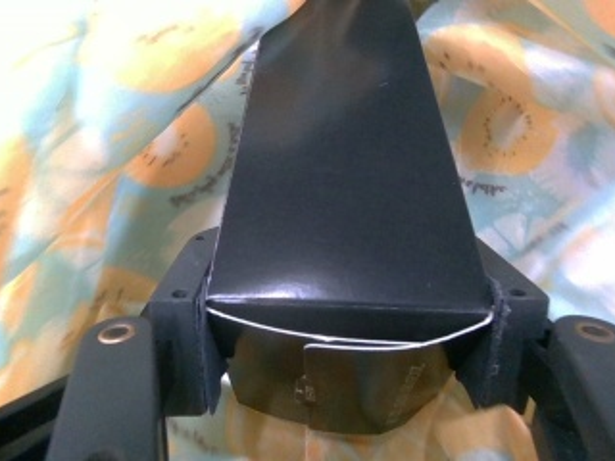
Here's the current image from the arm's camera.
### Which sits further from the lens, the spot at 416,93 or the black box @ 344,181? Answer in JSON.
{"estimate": "spot at 416,93"}

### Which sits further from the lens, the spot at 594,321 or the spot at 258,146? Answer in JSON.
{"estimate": "spot at 258,146"}

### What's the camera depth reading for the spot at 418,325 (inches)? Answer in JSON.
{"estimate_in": 2.9}

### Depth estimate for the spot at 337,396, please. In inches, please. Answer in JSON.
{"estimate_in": 3.4}

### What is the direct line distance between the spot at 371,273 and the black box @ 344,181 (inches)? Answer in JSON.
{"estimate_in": 0.9}

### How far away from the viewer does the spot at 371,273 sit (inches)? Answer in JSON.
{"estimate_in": 3.1}

